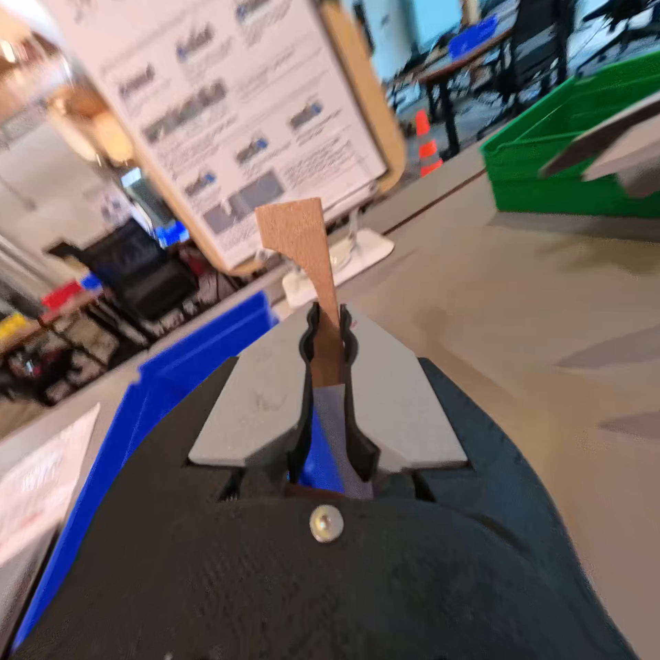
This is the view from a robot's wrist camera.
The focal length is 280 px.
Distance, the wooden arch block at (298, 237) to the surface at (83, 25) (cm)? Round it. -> 48 cm
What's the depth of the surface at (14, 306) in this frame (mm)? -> 1627 mm
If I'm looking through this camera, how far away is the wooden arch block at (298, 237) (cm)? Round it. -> 12 cm
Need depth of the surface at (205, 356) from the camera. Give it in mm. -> 408 mm
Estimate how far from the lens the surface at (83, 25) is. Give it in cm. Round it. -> 33 cm
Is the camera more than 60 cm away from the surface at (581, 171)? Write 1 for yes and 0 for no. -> 0
